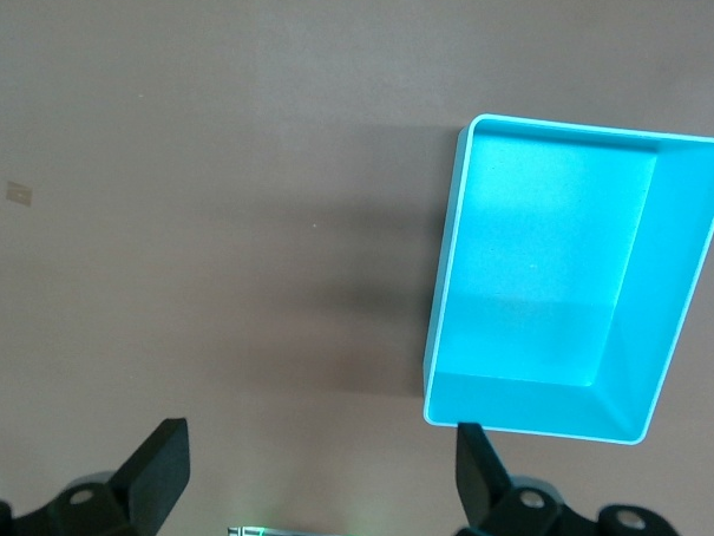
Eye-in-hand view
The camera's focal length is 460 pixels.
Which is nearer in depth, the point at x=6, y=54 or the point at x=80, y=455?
point at x=6, y=54
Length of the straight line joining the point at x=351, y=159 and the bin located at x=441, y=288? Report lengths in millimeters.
175
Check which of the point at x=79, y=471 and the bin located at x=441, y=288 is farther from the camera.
point at x=79, y=471
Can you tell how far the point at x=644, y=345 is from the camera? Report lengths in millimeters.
492
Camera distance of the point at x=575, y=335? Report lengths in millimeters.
564
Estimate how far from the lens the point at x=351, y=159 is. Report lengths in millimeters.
512
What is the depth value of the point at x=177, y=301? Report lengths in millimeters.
567
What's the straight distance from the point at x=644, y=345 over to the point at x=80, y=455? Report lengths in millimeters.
739
